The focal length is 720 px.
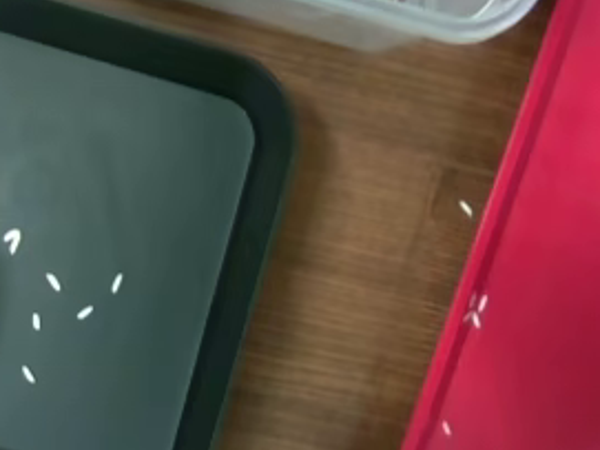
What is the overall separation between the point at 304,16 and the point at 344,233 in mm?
81

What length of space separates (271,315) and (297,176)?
0.174 ft

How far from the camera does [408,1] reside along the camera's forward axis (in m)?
0.265

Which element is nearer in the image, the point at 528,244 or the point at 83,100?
the point at 83,100

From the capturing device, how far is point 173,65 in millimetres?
250

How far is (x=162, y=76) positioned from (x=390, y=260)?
0.352 ft

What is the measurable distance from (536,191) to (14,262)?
0.639 feet

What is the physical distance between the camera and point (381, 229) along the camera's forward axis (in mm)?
273

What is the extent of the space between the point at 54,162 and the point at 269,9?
91 millimetres

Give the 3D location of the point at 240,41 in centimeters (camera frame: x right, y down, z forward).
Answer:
(-2.1, -6.5, 26.0)

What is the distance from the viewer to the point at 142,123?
0.837 feet

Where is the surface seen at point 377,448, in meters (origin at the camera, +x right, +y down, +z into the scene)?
(0.031, 0.089, 0.280)

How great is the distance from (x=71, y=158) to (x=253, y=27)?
0.259ft

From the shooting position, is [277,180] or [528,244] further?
[528,244]

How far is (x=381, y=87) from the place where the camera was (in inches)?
10.57

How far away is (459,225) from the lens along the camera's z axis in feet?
0.910

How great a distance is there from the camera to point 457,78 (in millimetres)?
272

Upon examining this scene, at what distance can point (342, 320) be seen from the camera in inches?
10.78

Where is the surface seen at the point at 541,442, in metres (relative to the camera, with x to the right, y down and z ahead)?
(0.097, 0.087, 0.286)

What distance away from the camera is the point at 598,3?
274 mm

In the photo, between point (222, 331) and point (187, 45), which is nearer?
point (187, 45)
